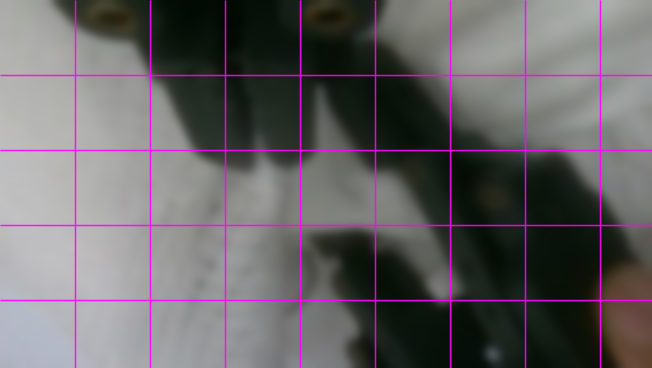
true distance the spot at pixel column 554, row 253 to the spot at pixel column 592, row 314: 1.5 cm
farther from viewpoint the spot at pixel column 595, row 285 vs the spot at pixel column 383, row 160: the spot at pixel column 383, row 160
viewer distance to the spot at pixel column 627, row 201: 19.9 cm
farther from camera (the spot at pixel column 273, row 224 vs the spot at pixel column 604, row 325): the spot at pixel column 273, row 224
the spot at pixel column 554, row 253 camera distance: 13.4 cm
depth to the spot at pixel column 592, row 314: 12.5 cm
